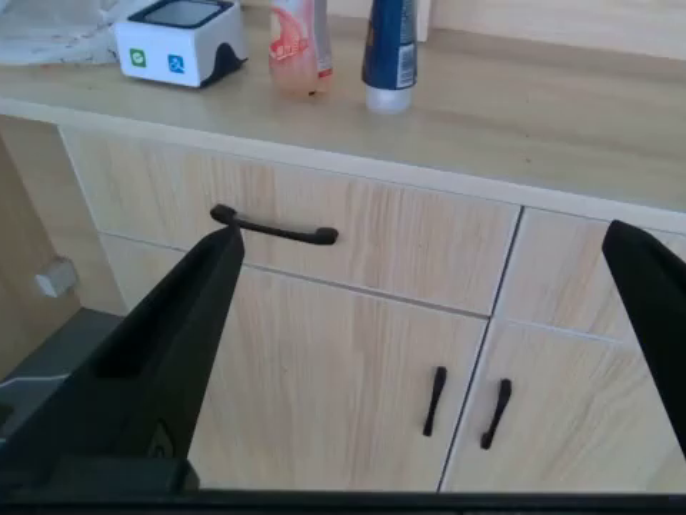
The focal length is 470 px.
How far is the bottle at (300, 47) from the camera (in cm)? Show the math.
Physical span ≈ 5.9 cm
Edges: (270, 47), (329, 47)
Span in pixels = 329 - 270 = 59 px
Depth = focal length · physical span / span in pixels = 470 · 5.9 / 59 = 47.0 cm
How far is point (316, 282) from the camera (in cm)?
51.4
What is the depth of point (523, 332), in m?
0.501
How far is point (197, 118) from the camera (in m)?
0.465
